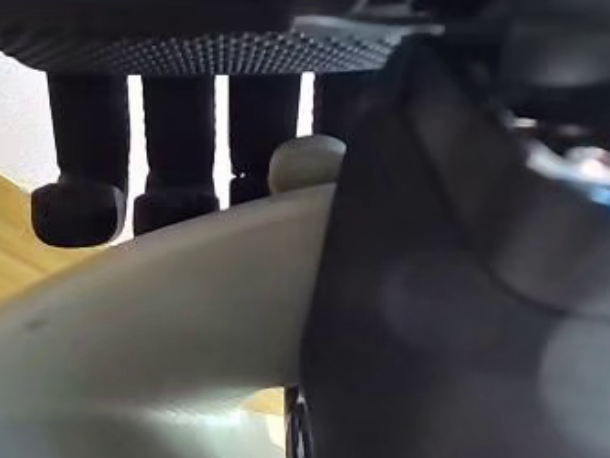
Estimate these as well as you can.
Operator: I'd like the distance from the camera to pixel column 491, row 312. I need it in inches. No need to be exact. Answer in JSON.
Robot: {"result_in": 2}
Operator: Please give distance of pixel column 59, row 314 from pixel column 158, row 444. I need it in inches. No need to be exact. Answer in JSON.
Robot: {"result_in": 1}
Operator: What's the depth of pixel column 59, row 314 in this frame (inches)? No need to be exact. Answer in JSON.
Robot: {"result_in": 3}
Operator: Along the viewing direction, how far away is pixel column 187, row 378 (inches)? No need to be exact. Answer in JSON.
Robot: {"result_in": 3}
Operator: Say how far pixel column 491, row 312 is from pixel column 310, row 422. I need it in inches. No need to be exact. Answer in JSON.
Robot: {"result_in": 1}
